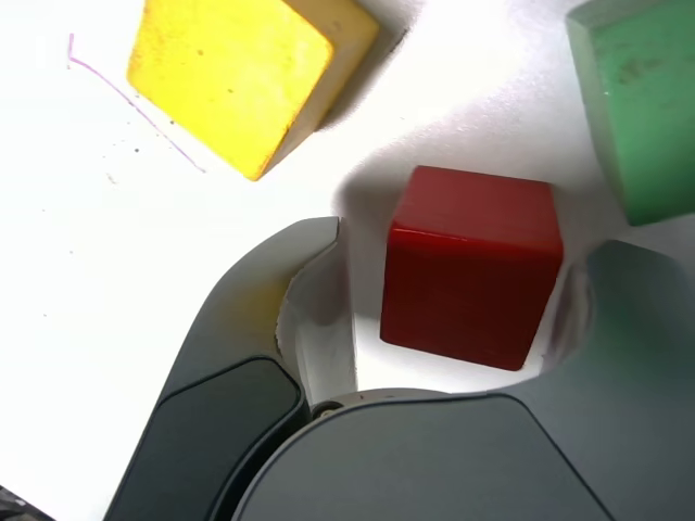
Is the red cube at x=471, y=266 more distant from the camera than 4.8 cm? Write 1 for yes and 0 for no. Answer: 1
How much extra distance from the camera does the point at x=379, y=122 have compared with the point at x=643, y=386? Answer: 6.7 cm
How much distance separates the camera from the point at x=597, y=204? Answer: 12.3 cm
Please report the distance between the lens and the point at x=459, y=286. Answer: 10.3 cm
